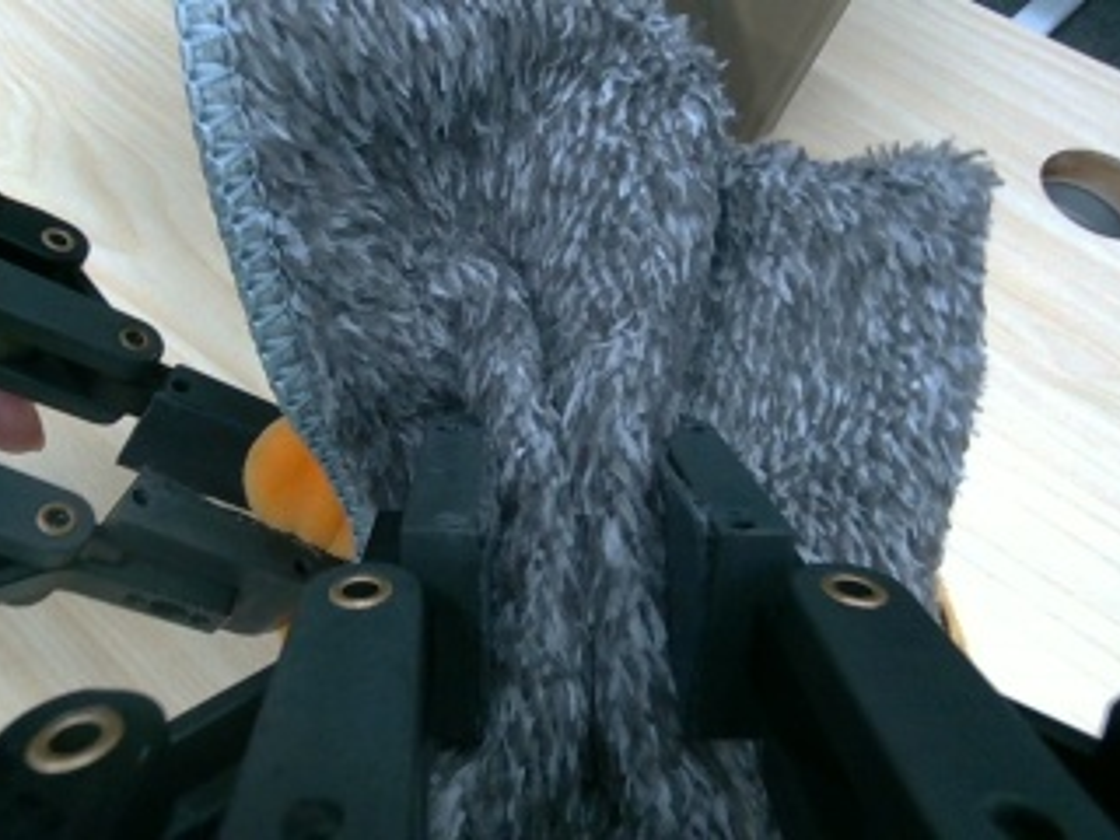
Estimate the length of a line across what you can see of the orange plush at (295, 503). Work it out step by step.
Actual size ~ 2.1 cm
Opposite edges: (256, 443), (327, 551)
Size in the image = sqrt((327 - 256)**2 + (551 - 443)**2) = 129 px
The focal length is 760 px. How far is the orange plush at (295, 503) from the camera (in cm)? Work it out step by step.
Distance = focal length * actual size / size in the image = 760 * 2.1 / 129 = 12.4 cm
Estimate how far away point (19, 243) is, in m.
0.128
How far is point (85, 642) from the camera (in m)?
0.203
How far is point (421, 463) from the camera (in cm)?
8.5
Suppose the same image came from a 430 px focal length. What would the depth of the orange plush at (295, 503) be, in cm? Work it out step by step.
Distance = focal length * actual size / size in the image = 430 * 2.1 / 129 = 7.0 cm
